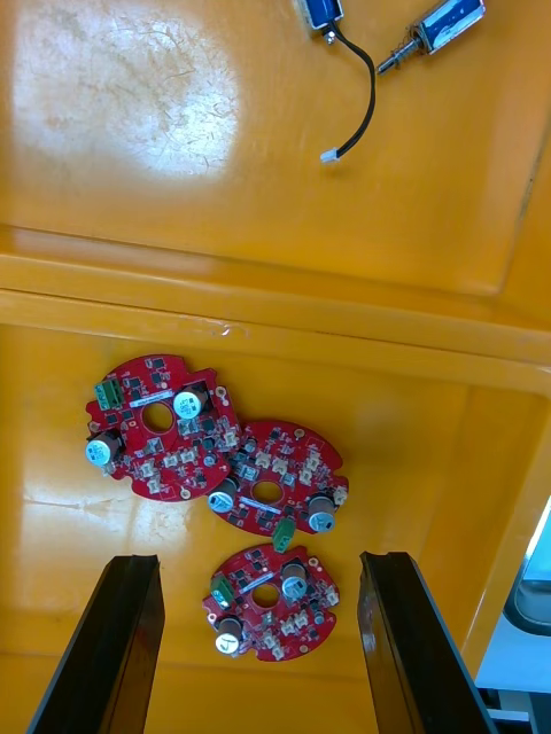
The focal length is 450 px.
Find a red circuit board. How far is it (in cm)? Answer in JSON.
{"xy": [177, 462], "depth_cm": 26.7}
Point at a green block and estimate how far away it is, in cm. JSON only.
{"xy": [284, 531], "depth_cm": 28.9}
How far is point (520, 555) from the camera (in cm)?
24.8
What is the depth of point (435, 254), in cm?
25.4
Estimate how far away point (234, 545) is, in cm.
30.9
